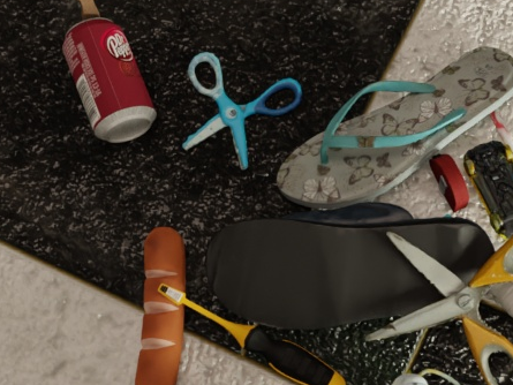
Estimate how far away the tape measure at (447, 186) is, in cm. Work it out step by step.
Edge pixels: (436, 154), (463, 209)
Actual size across the view ≈ 5.9 cm
Size in pixels = √((463 - 436)² + (209 - 154)²) = 61 px
Focal length ≈ 1060 px
Depth = focal length · actual size / size in pixels = 1060 · 5.9 / 61 = 102.5 cm
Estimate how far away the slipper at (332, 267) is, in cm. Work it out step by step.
Edge pixels: (206, 254), (492, 254)
Actual size across the view ≈ 26.9 cm
Size in pixels = 492 - 206 = 286 px
Depth = focal length · actual size / size in pixels = 1060 · 26.9 / 286 = 99.7 cm
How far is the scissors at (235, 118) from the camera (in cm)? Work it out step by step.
Edge pixels: (187, 67), (299, 102)
Actual size across the view ≈ 11.8 cm
Size in pixels = √((299 - 187)² + (102 - 67)²) = 117 px
Depth = focal length · actual size / size in pixels = 1060 · 11.8 / 117 = 106.9 cm
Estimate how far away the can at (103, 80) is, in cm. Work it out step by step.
Edge pixels: (84, 18), (131, 140)
Actual size across the view ≈ 12.9 cm
Size in pixels = √((131 - 84)² + (140 - 18)²) = 131 px
Depth = focal length · actual size / size in pixels = 1060 · 12.9 / 131 = 104.4 cm
